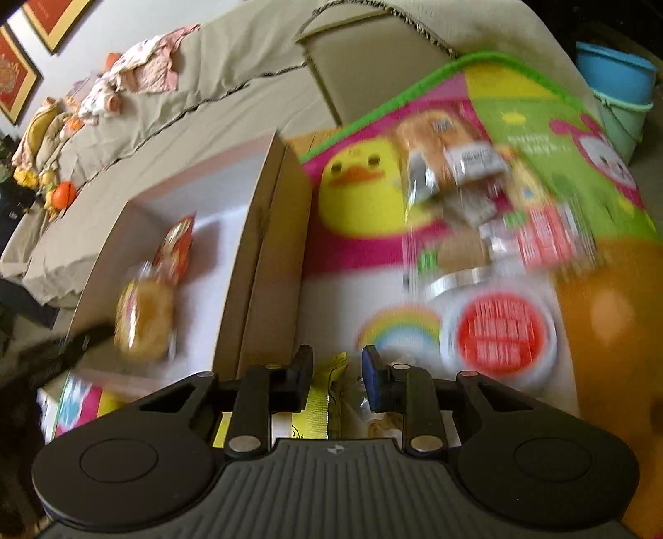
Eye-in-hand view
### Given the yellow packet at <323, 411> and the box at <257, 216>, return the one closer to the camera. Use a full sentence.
Looking at the yellow packet at <323, 411> and the box at <257, 216>, the camera sits closer to the yellow packet.

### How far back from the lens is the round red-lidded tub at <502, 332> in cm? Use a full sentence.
The camera is separated from the round red-lidded tub at <502, 332> by 14 cm.

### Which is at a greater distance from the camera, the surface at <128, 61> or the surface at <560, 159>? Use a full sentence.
Comparing the surface at <128, 61> with the surface at <560, 159>, the object at greater depth is the surface at <128, 61>.

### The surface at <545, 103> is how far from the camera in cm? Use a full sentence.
The estimated depth of the surface at <545, 103> from the camera is 23 cm.

